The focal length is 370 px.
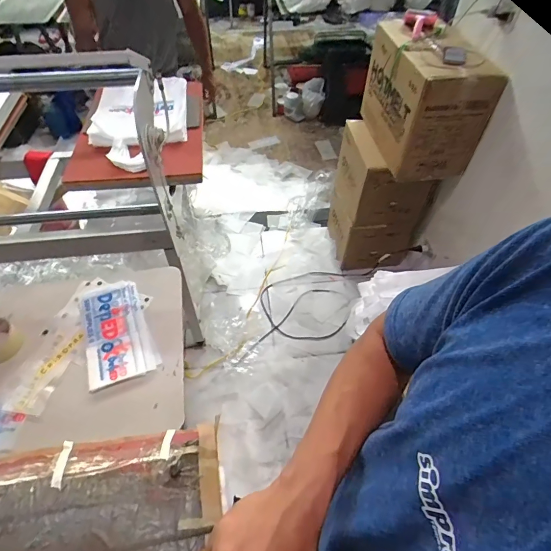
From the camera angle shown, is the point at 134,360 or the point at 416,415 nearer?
the point at 416,415

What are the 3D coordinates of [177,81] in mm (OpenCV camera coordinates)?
(-368, -725, 1379)

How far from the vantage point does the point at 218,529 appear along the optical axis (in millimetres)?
339

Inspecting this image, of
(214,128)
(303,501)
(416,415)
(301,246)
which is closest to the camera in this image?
(416,415)

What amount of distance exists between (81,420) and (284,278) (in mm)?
1215

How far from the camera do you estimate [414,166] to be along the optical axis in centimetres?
135.3

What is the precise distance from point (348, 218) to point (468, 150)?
1.994 feet

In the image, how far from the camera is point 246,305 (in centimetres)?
171.4

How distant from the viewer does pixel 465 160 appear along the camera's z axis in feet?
4.412

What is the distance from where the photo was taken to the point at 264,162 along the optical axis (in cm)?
246.6

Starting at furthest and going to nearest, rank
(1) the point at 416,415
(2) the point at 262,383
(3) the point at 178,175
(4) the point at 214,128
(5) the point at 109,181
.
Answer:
(4) the point at 214,128, (2) the point at 262,383, (5) the point at 109,181, (3) the point at 178,175, (1) the point at 416,415

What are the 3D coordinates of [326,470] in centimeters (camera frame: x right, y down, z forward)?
(5.0, 19.4, 36.6)

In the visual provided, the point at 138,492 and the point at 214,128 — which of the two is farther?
the point at 214,128

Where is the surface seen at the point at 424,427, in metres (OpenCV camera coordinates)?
(0.116, 0.119, 0.288)

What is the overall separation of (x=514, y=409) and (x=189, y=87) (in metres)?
1.472

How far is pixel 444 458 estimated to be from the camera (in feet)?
0.854

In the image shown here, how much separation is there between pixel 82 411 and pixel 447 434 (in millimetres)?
672

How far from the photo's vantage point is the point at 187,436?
53.0 centimetres

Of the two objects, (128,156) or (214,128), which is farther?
(214,128)

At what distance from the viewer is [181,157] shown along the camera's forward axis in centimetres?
115.3

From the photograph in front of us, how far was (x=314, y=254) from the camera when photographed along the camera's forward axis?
1.920 m

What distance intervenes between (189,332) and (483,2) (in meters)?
1.485

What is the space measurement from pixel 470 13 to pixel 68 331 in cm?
140.1
